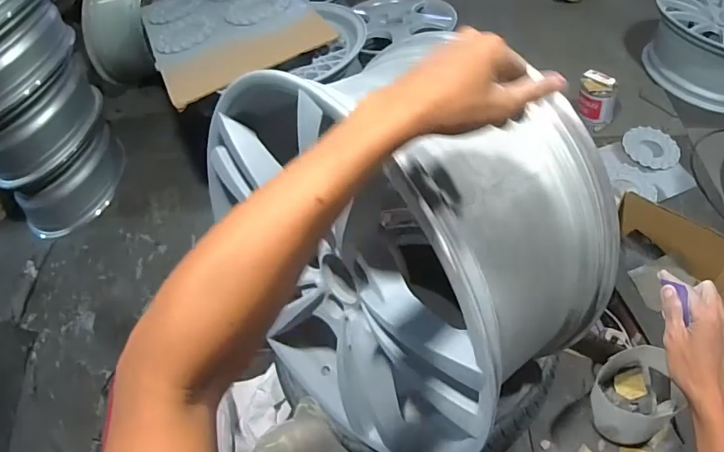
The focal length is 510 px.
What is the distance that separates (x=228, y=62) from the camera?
1.056 m

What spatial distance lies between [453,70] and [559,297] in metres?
0.347

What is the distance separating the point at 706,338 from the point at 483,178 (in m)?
0.283

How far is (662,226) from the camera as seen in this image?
3.096ft

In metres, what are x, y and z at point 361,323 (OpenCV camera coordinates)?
(-0.003, 0.125, 0.649)

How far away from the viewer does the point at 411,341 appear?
1.679 ft

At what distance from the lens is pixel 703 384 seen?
1.296ft

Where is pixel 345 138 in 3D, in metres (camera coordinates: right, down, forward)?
(-0.012, -0.055, 0.325)

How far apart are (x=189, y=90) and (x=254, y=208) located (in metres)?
0.814

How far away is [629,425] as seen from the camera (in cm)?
72.7

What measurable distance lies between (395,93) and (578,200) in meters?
0.321

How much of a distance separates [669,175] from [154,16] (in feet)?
4.975

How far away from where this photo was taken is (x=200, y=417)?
27.5 cm

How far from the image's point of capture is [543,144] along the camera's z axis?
546 mm

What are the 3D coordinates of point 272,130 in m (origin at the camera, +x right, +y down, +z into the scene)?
(-0.106, -0.107, 0.576)

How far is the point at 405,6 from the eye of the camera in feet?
5.269

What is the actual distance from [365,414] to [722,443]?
0.474 m

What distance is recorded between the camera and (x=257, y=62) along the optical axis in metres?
1.053
